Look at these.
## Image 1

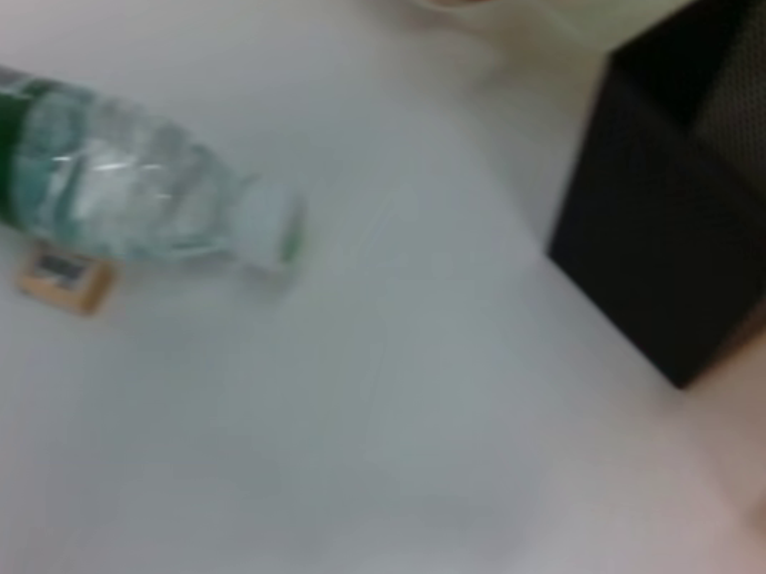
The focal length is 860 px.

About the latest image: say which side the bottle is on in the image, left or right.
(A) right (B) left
B
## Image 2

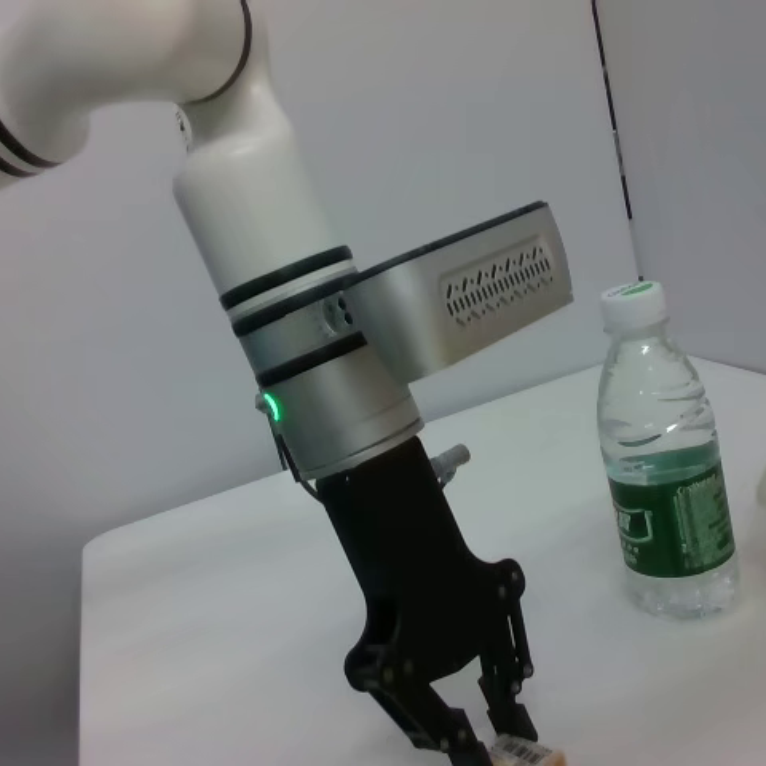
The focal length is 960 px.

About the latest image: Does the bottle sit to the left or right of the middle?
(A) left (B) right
B
